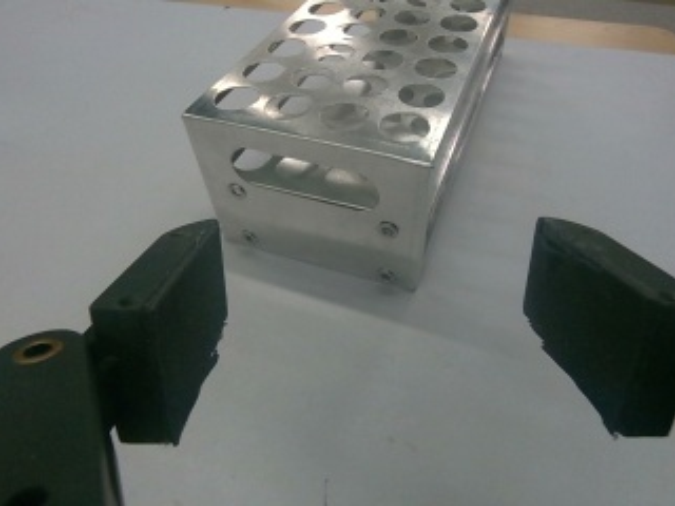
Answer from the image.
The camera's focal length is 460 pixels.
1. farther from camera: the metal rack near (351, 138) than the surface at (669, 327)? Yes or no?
Yes.
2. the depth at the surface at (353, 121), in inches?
The surface at (353, 121) lies at roughly 6.8 in from the camera.
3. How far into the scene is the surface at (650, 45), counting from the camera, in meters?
Measured from the camera, the surface at (650, 45) is 0.395 m away.
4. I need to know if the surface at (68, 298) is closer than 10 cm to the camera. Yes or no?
No.
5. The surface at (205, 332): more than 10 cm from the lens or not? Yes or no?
No.
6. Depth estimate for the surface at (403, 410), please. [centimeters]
The depth of the surface at (403, 410) is 17.3 cm.
